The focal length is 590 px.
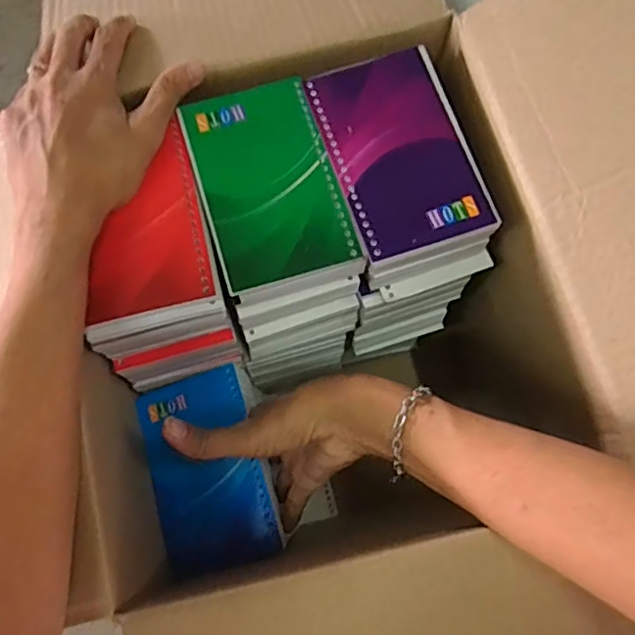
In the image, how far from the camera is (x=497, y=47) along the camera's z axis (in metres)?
0.367

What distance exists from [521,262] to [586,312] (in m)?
0.065

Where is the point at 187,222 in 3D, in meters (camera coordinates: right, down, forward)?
(-0.078, -0.057, 0.352)

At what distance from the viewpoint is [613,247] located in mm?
321

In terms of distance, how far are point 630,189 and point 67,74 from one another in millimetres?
332

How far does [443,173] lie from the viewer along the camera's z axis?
35.7cm

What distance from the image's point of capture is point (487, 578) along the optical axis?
29.2 centimetres

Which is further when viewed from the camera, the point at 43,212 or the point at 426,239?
the point at 426,239

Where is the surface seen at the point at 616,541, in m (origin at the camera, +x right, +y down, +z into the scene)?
(0.121, 0.091, 0.238)

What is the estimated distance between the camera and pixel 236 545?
411mm

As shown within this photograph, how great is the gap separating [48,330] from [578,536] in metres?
0.264

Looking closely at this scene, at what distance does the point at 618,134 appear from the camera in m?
0.328

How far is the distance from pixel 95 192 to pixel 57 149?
3.1 centimetres

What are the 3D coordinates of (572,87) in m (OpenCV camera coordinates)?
(0.149, -0.134, 0.344)

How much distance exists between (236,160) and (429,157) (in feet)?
0.390

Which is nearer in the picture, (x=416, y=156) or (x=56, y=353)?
(x=56, y=353)

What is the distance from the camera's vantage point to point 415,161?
14.19 inches

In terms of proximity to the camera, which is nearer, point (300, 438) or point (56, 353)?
point (56, 353)

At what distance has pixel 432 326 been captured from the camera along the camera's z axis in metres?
0.504

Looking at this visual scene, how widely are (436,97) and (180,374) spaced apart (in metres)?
0.256

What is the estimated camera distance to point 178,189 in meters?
0.358

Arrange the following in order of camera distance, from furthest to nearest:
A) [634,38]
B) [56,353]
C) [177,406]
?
[177,406] > [634,38] > [56,353]

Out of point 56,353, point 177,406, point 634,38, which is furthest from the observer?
point 177,406
